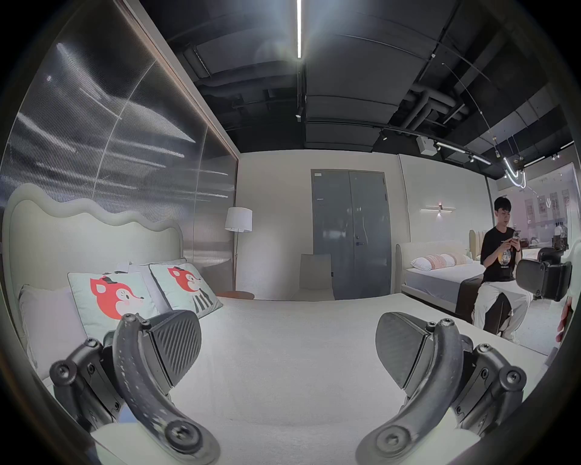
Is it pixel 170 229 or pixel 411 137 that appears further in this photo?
pixel 411 137

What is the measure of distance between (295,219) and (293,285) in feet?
3.722

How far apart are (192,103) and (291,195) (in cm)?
213.3

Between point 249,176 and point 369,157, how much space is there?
2.360 m

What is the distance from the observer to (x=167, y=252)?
1.188 meters

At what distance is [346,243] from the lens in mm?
2868

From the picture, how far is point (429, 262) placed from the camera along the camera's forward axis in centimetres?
217.7

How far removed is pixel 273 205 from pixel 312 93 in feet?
6.220

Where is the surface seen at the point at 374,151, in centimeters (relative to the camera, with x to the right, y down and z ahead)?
(170.0, -164.3, 298.5)

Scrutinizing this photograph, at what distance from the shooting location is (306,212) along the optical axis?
9.663 ft

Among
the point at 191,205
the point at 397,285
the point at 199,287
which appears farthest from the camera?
the point at 397,285

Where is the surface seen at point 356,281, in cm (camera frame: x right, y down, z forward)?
(116.0, 86.4, 279.8)

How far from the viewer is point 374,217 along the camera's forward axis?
9.432 ft

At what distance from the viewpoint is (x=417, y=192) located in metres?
2.833

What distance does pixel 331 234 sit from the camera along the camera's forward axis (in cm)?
289.5

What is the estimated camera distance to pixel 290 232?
9.586ft

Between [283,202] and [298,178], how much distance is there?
53.2cm

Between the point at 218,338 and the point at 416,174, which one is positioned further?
the point at 416,174

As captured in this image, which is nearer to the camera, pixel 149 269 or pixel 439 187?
pixel 149 269

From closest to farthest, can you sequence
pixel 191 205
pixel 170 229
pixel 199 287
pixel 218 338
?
pixel 218 338
pixel 199 287
pixel 170 229
pixel 191 205

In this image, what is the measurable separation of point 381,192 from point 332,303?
254.5cm

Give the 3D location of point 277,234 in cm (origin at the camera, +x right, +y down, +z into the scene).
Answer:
(-22.9, 3.5, 292.9)

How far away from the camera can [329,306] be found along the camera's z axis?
3.745 feet
